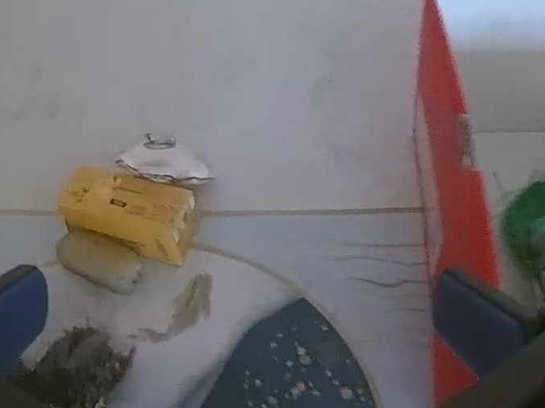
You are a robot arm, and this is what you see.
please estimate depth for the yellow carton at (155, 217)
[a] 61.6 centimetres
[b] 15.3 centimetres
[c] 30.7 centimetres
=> c
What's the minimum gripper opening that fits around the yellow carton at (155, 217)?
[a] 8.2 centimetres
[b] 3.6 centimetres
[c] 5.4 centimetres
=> b
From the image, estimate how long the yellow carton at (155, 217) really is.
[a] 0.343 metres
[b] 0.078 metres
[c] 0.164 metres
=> b
